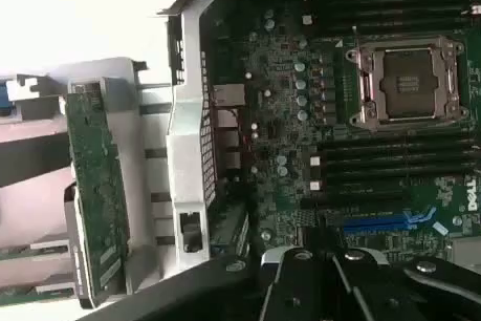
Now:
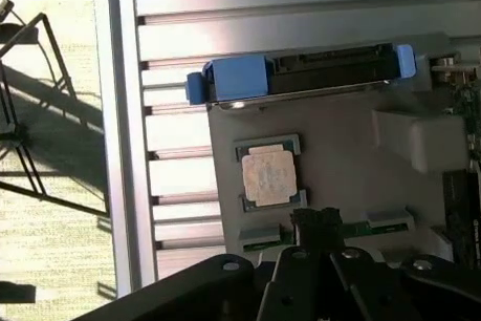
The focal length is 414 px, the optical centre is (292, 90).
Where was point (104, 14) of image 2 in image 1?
out of view
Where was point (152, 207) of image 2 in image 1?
out of view
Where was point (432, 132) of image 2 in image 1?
out of view
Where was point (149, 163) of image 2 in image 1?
out of view
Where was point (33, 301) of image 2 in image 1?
out of view
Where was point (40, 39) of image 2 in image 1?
out of view
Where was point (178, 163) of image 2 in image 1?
out of view
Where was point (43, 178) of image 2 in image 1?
out of view
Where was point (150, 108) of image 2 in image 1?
out of view
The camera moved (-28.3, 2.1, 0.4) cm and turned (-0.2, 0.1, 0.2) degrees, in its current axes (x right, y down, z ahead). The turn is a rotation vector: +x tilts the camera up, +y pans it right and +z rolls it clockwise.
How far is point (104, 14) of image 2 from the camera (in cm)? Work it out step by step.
Same point in image 1: out of view, so can't triangulate
Depth ≈ 36.1 cm
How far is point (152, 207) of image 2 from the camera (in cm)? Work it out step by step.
Same point in image 1: out of view, so can't triangulate
Depth ≈ 36.2 cm
